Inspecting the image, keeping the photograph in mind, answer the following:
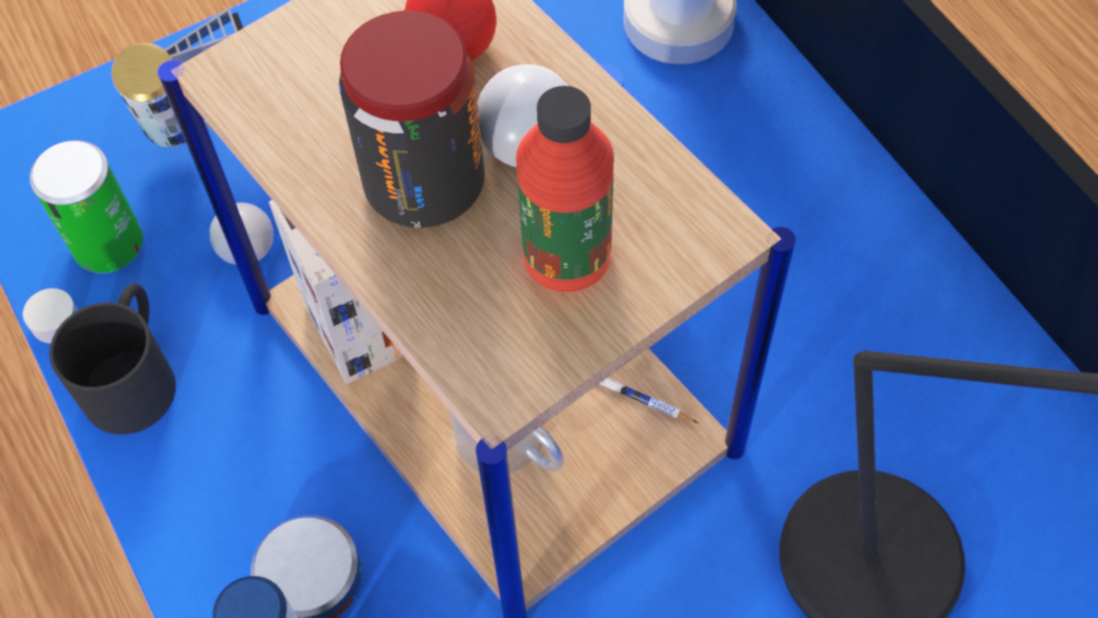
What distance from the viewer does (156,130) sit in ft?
4.21

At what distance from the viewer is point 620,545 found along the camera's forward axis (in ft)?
3.81

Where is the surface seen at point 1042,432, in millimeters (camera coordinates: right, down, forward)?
(419, 105, 1202)

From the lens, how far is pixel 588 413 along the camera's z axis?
120.1cm

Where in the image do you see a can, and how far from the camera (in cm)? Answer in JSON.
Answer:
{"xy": [87, 206], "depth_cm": 120.9}

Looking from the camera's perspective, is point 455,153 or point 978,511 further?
point 978,511

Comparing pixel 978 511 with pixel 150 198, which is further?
pixel 150 198

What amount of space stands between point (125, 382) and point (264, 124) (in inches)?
11.93

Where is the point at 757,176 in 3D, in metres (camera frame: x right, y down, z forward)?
(0.198, -0.125, 1.338)

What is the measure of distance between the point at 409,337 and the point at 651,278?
157mm

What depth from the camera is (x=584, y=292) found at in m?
0.90

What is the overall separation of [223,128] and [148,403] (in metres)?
0.33

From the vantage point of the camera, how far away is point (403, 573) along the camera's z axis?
3.782 ft

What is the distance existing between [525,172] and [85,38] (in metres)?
1.99

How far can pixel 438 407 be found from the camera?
1207 millimetres

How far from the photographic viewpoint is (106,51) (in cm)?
255.0

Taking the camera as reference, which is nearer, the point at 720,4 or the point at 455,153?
the point at 455,153

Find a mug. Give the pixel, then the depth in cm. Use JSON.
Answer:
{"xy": [107, 358], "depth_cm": 125.2}

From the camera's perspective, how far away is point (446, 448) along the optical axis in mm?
1188
